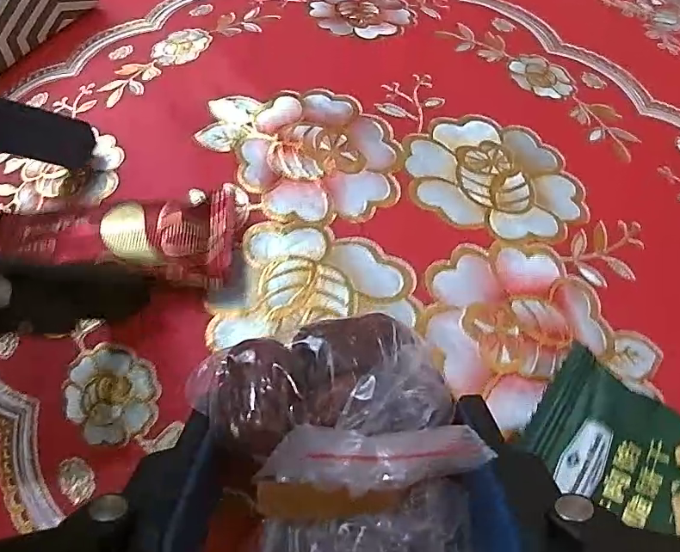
Distance of the bar near <167, 238> from the lens in mm? A rough figure will do. Spell it out. -> One hundred forty-five millimetres
Give me the range from the camera to pixel <511, 121>. (Unit: mm) A rough figure will do. Spell it out. -> One hundred eighty-three millimetres
State how much farther from the camera pixel <89, 105> is than the green packet near <675, 462>. (Unit: mm) A rough figure will do. Spell it out. -> Eighty-eight millimetres
Camera-wise, pixel <497, 205> or pixel <238, 13>, which is closer? -> Pixel <497, 205>
